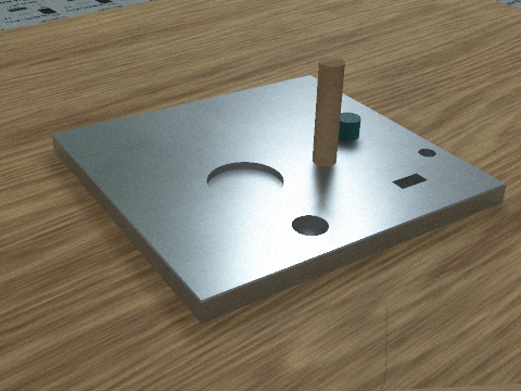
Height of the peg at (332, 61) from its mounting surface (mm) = 42
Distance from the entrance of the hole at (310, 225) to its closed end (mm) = 5
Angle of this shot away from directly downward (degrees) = 59
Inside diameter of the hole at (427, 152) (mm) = 7
